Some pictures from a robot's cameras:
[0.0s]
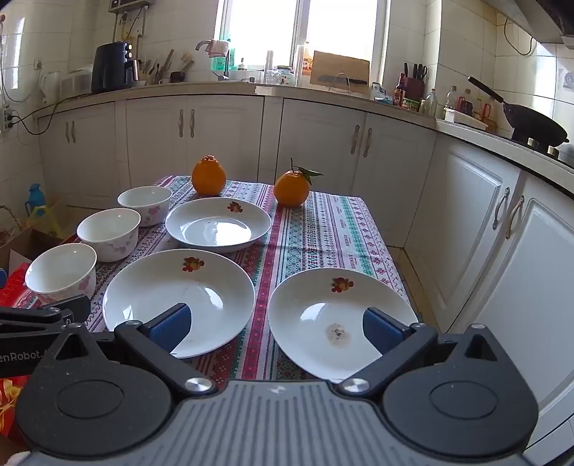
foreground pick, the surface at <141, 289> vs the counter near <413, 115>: The surface at <141, 289>
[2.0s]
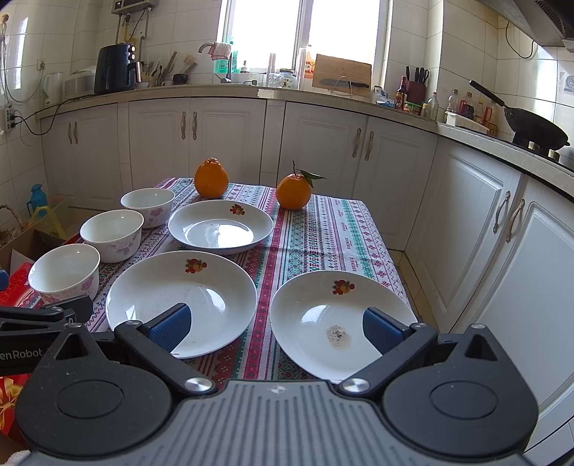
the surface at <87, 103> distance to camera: 42.7 inches
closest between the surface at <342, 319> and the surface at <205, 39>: The surface at <342, 319>
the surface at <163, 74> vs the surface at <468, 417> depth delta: 53.4 inches
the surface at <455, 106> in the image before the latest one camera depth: 43.3 inches
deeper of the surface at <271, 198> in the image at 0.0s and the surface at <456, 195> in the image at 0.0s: The surface at <456, 195> in the image at 0.0s
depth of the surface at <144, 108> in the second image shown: 44.3 inches
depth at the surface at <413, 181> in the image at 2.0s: 47.1 inches
